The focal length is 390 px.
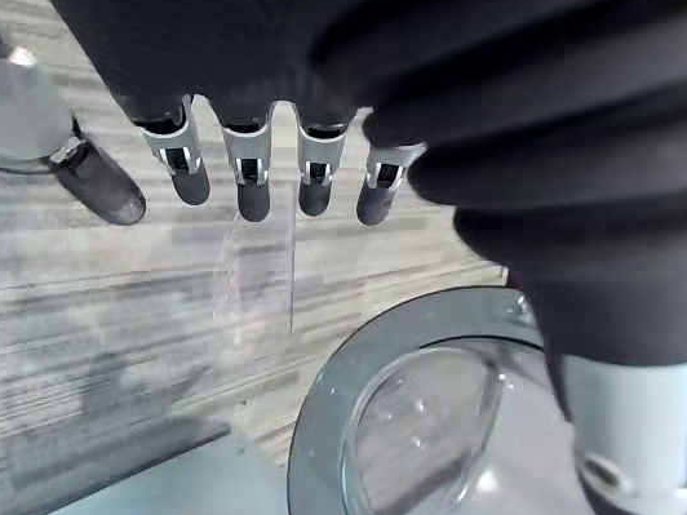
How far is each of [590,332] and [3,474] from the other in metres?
0.702

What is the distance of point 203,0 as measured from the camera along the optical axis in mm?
67

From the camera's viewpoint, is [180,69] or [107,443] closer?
[180,69]

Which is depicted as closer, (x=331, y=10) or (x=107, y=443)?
(x=331, y=10)

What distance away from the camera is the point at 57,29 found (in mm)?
452

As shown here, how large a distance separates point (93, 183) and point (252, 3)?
35.1 cm

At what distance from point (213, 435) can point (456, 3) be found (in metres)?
0.781

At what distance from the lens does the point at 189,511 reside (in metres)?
0.520

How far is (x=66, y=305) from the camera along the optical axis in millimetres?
506

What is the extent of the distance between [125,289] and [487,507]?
1.721 feet

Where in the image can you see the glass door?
(446,458)

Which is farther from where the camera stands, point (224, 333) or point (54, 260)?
point (224, 333)

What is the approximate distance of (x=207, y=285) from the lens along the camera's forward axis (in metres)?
0.636

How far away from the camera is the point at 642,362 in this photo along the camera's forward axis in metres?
0.065

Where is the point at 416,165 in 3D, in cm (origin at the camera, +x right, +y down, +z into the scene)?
(1.4, -1.8, 7.8)

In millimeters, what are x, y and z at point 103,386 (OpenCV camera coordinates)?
(-352, 190, 557)

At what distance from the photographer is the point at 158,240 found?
0.571m

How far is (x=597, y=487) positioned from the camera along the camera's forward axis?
0.309ft
